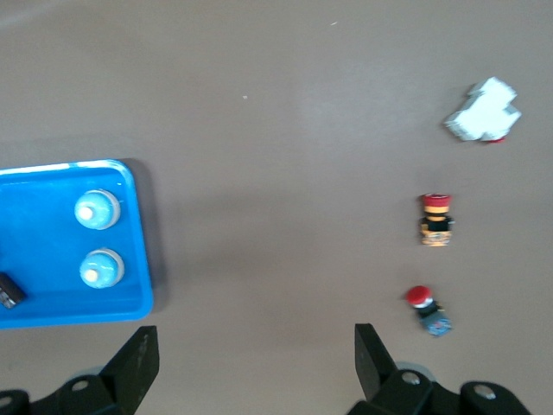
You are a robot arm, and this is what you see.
The forward offset of the red button at [425, 309] from the gripper's fingertips along the gripper's pointing direction is 345mm.
Compared with the jaws, the red button at [425, 309] is off to the right.
